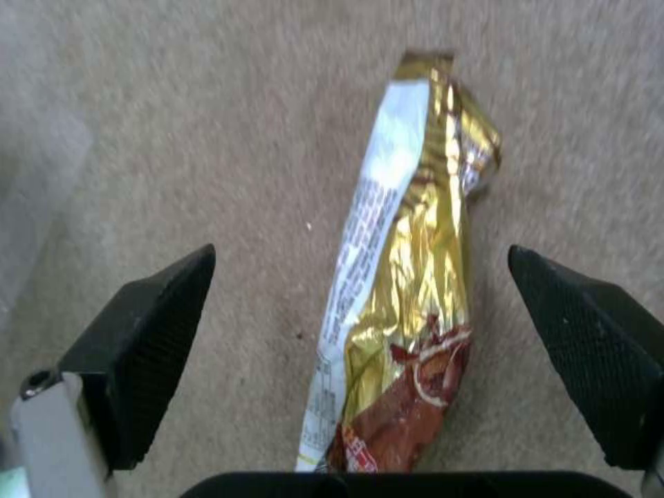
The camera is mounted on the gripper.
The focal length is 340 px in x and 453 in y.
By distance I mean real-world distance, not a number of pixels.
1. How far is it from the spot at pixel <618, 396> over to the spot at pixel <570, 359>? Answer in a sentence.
The real-world distance between the spot at pixel <618, 396> and the spot at pixel <570, 359> is approximately 15 millimeters.
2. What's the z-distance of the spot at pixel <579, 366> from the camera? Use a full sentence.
The camera's distance to the spot at pixel <579, 366> comes out to 92 millimeters.
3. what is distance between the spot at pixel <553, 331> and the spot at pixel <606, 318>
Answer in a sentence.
The distance separating the spot at pixel <553, 331> and the spot at pixel <606, 318> is roughly 20 millimeters.
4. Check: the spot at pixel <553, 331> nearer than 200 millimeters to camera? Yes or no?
Yes.
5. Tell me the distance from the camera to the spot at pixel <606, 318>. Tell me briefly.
The spot at pixel <606, 318> sits 83 millimeters from the camera.
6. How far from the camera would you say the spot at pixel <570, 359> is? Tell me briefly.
The depth of the spot at pixel <570, 359> is 95 millimeters.
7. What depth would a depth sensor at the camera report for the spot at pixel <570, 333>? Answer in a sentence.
Measured from the camera, the spot at pixel <570, 333> is 95 millimeters away.
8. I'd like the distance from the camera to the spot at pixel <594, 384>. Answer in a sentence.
The range from the camera to the spot at pixel <594, 384> is 87 millimeters.
